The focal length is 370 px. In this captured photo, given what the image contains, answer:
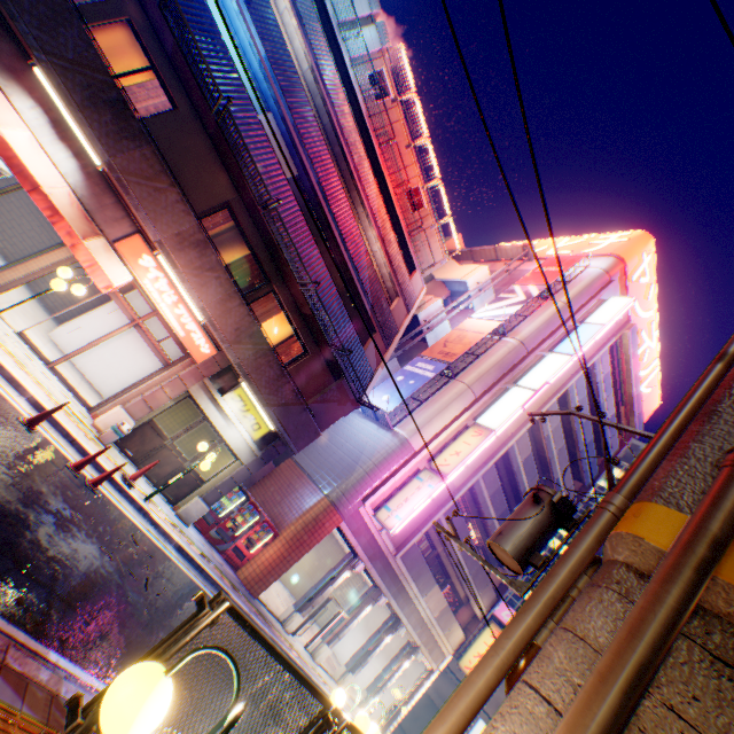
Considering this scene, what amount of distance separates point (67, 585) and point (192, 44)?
1242 cm

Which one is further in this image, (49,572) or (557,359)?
(557,359)

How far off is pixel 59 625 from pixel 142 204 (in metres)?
9.06

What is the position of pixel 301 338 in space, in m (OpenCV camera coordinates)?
(-2.53, -1.08, 14.08)

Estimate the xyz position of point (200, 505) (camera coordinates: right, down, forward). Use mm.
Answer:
(-5762, 4772, 12672)

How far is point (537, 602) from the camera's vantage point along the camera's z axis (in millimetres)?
2896

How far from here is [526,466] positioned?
22938mm

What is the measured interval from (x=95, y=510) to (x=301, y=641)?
13516mm

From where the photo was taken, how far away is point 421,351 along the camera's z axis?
78.9 feet

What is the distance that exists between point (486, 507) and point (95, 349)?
20.7 m

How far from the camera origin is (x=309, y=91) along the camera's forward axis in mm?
16109

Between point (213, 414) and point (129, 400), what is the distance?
2476mm

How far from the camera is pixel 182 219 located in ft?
32.8

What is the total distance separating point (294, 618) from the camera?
15.9 m

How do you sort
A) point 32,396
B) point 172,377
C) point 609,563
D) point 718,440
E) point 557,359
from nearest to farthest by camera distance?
1. point 609,563
2. point 718,440
3. point 32,396
4. point 172,377
5. point 557,359

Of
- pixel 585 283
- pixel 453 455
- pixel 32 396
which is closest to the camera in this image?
pixel 32 396

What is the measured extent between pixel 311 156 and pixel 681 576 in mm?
15252

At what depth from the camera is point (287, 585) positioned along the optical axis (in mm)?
24328

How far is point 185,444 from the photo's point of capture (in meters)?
15.0

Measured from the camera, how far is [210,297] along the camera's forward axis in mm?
10758

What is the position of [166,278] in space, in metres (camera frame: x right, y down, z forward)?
(-5.97, -2.65, 10.95)

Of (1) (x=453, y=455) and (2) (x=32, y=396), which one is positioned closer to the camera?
(2) (x=32, y=396)

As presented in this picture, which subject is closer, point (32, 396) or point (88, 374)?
point (32, 396)
